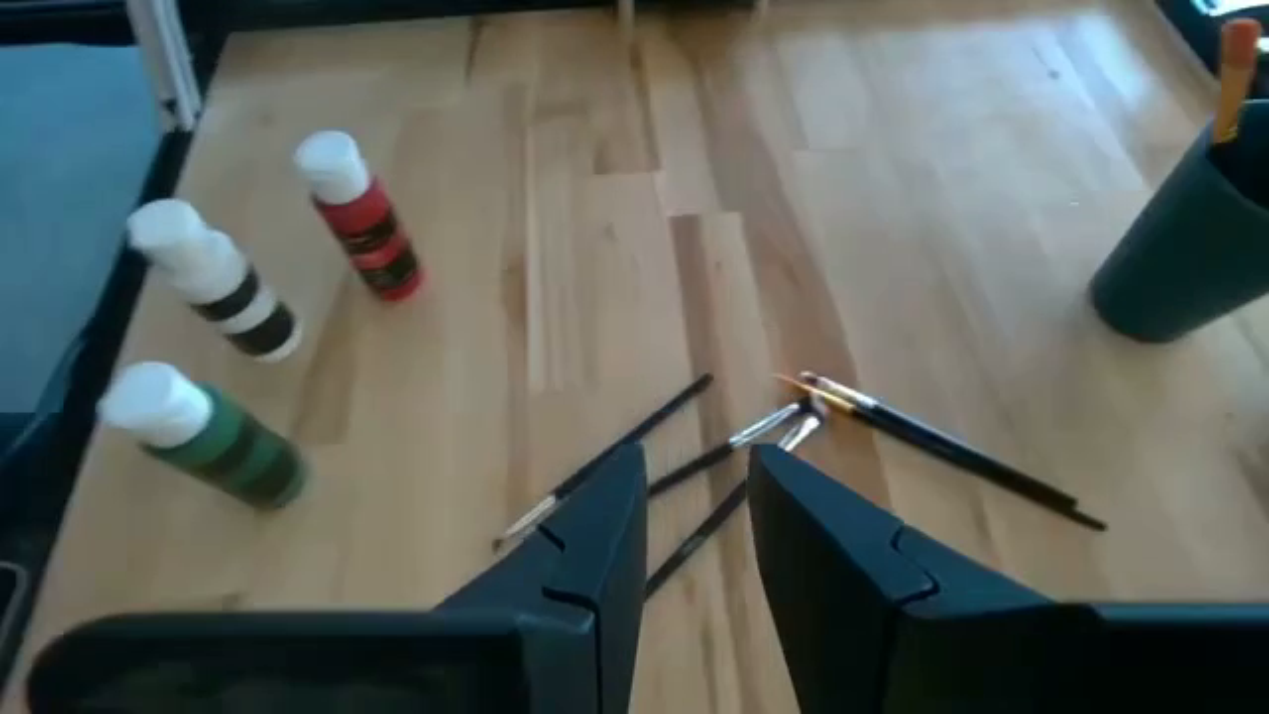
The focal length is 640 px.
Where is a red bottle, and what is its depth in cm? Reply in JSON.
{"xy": [349, 199], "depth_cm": 30.4}
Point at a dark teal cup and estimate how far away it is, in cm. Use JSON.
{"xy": [1182, 270], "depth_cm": 30.5}
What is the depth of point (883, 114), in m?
0.443
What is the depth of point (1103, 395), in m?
0.339
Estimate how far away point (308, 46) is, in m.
0.482
